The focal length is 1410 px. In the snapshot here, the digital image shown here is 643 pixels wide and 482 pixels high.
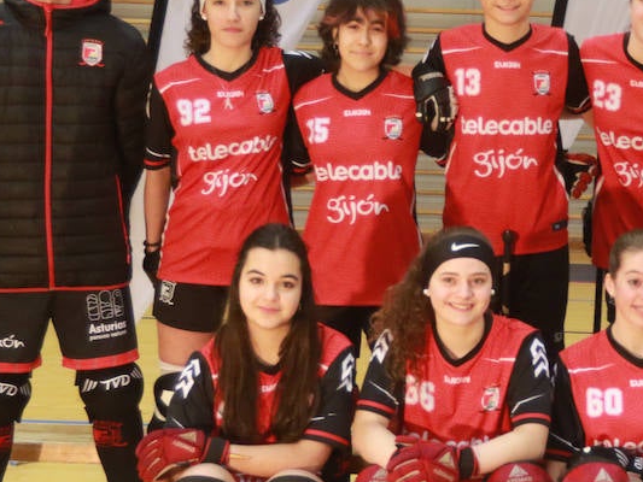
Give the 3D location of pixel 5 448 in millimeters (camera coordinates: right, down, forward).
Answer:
(-773, 515, 3623)

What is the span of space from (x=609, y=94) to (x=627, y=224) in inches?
12.9

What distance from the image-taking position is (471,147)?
136 inches

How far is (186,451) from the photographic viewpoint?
2879mm

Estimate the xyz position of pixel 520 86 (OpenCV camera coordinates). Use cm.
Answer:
(48, -38, 342)

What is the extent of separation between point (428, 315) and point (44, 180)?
1063 mm

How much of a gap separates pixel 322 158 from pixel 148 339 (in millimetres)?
3808

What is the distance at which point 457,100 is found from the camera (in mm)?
3472

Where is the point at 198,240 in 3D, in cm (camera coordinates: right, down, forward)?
(-30, 0, 354)

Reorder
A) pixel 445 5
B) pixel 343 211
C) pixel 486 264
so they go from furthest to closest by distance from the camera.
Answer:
pixel 445 5, pixel 343 211, pixel 486 264

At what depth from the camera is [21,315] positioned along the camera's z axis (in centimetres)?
357

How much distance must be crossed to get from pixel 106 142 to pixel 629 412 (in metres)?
1.46

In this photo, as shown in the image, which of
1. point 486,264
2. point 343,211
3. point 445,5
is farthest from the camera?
point 445,5

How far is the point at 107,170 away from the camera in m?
3.58

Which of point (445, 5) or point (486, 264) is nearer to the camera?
point (486, 264)

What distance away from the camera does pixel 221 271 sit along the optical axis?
3.54m

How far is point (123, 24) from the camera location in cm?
363

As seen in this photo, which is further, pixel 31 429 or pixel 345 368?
pixel 31 429

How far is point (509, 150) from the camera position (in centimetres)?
342

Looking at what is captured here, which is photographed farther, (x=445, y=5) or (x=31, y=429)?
(x=445, y=5)

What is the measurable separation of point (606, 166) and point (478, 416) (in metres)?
0.86

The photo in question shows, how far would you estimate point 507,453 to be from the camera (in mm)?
2835

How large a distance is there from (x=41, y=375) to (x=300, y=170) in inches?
114
